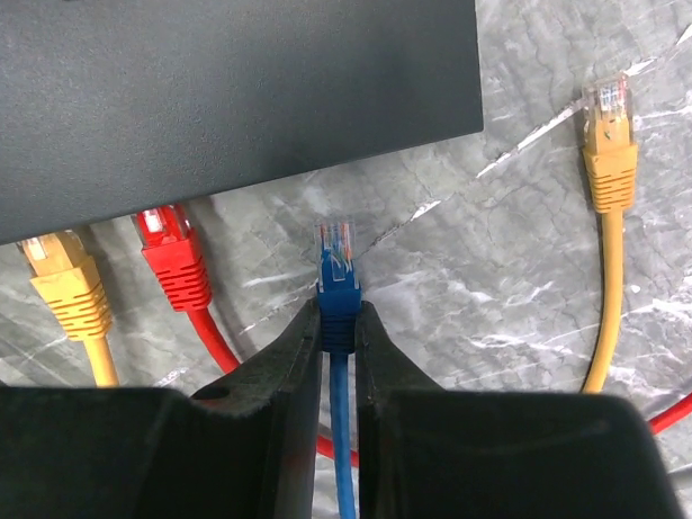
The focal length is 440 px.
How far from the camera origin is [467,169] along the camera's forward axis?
13.9 centimetres

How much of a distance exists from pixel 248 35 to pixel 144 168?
0.04 metres

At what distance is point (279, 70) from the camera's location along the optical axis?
0.10 metres

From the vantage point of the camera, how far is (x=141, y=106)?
0.10 m

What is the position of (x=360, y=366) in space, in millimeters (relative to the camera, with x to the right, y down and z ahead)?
(3, 24, 99)

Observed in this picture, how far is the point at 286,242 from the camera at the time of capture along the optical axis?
14.0 centimetres

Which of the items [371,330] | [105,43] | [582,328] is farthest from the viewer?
[582,328]

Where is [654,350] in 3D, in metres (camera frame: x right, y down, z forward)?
(0.131, 0.039, 0.185)

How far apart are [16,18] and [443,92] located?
0.294 ft

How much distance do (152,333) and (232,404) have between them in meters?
0.09

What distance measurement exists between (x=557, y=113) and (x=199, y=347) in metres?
0.14

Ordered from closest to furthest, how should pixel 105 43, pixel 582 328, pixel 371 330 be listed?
pixel 105 43 → pixel 371 330 → pixel 582 328

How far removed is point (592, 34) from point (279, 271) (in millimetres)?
119

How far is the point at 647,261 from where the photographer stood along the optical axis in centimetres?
16.5

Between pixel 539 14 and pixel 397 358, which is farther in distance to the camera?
pixel 539 14

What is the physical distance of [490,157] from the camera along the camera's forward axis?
0.14 meters

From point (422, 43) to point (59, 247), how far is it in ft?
0.34

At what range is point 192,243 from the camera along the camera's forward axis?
12.1 cm

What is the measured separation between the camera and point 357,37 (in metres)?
0.10

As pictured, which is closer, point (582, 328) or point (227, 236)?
point (227, 236)

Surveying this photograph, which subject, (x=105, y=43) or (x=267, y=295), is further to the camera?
(x=267, y=295)

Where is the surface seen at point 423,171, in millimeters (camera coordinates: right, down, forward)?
(24, -27, 138)

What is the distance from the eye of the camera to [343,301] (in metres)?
0.13
